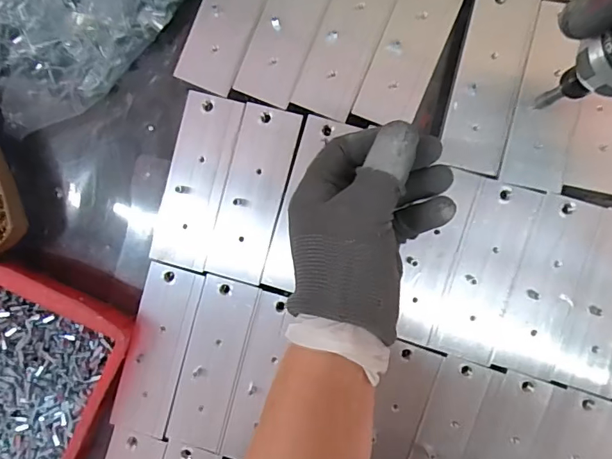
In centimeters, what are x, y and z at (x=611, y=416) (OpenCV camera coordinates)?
(20.9, 12.8, 33.6)

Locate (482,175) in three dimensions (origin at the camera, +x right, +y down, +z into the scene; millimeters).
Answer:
(122, -38, 336)

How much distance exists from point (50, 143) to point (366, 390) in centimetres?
29.7

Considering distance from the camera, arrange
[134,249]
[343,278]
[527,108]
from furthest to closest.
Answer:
[134,249], [527,108], [343,278]

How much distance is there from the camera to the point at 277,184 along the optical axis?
33.8cm

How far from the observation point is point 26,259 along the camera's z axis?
1.185 ft

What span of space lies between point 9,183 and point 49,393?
15.8cm

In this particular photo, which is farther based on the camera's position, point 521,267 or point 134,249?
point 134,249

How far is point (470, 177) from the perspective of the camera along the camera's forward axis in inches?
13.22

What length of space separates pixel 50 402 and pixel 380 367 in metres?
0.25

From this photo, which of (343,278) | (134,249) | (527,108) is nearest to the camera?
(343,278)

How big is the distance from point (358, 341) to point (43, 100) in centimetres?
29.8

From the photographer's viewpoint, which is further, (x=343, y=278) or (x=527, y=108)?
(x=527, y=108)

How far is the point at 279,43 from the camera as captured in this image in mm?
330

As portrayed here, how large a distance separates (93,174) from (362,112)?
0.21 metres

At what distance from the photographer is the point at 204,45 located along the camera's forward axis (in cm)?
33.0

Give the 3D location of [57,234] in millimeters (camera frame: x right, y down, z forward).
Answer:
(-197, 4, 370)

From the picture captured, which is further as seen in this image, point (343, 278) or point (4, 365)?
point (4, 365)

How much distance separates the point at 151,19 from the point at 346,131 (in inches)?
6.38

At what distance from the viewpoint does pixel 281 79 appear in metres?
0.33

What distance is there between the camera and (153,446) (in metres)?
0.35

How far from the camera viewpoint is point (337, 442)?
24.9 centimetres

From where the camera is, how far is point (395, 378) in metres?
0.34
